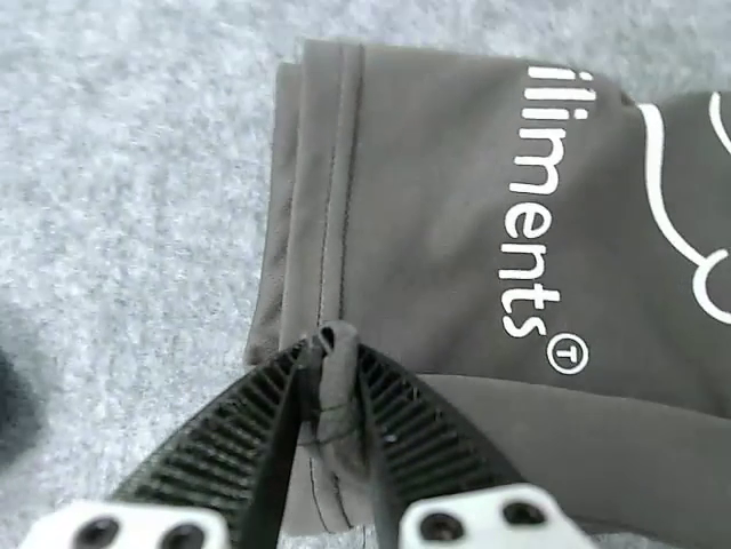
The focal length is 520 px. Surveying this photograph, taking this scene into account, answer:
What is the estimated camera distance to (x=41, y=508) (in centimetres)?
17.1

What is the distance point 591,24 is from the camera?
16.6cm

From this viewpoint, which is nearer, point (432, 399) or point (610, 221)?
point (432, 399)

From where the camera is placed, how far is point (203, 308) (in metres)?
0.168

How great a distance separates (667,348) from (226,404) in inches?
5.04

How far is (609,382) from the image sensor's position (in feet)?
0.506

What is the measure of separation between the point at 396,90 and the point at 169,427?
128mm

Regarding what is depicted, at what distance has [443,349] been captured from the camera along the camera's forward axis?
0.511 feet

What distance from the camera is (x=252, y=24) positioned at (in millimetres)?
168

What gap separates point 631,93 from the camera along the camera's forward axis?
166 mm

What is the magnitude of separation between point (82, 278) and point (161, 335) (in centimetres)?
3.1

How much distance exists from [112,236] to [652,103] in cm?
17.6

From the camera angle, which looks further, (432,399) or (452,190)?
(452,190)

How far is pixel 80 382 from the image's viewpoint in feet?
0.556

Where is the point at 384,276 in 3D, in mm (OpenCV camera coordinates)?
(10, 2, 155)

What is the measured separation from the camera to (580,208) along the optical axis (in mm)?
153

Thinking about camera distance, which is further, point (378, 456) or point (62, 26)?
point (62, 26)

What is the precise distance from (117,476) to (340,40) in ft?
0.519

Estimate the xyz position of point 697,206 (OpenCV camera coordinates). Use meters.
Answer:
(0.101, -0.018, 0.152)

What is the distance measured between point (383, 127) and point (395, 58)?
0.070ft

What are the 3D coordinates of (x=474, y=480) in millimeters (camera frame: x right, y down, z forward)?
(20, 34, 85)
